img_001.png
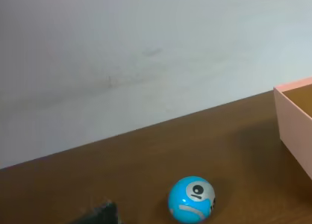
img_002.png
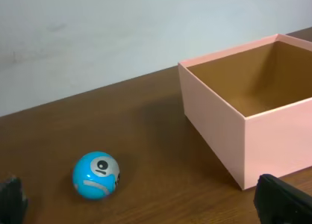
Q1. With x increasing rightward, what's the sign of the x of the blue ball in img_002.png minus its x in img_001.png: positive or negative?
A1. negative

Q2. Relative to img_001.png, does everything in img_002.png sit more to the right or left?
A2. left

